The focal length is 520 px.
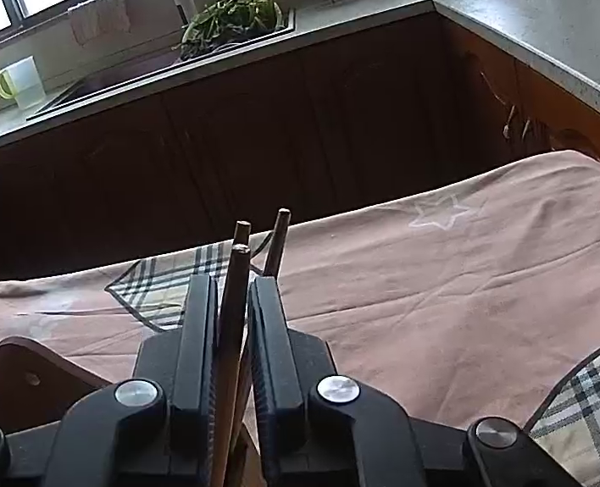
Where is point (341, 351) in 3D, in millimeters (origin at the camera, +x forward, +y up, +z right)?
(378, -80, 31)

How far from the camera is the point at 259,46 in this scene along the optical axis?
1.176 meters

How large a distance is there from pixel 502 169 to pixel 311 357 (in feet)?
1.523

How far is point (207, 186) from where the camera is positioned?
4.482 feet

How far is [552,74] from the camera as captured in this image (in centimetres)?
59.1

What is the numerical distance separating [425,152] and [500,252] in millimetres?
933

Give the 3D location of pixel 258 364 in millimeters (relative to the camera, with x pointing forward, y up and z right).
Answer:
(95, -23, -7)

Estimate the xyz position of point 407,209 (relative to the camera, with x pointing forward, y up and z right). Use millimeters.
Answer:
(506, 31, 105)

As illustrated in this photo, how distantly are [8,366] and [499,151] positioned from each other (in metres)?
0.949

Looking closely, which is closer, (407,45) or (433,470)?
(433,470)

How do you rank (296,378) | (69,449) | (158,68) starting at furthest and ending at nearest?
1. (158,68)
2. (296,378)
3. (69,449)

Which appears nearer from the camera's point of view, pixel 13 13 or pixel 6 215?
pixel 6 215

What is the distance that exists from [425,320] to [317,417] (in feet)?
1.017

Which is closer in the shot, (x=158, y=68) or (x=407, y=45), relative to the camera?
(x=407, y=45)

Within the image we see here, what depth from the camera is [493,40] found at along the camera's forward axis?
30.82 inches

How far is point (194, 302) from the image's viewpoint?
11.1 centimetres

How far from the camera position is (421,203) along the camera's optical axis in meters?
0.508

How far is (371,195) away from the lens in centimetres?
137.6

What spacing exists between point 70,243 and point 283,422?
5.046ft

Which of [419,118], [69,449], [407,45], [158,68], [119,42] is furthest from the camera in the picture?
[119,42]

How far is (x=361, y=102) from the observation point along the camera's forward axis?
1238mm

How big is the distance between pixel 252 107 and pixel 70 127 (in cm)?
49.4

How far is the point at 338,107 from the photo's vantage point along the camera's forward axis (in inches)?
49.06
